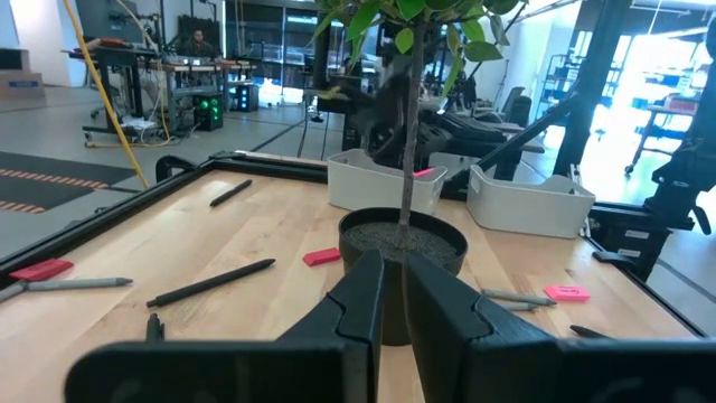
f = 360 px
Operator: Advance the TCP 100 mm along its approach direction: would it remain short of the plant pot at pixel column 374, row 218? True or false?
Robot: true
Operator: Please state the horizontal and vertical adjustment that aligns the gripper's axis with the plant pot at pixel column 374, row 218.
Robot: right 3 mm / down 93 mm
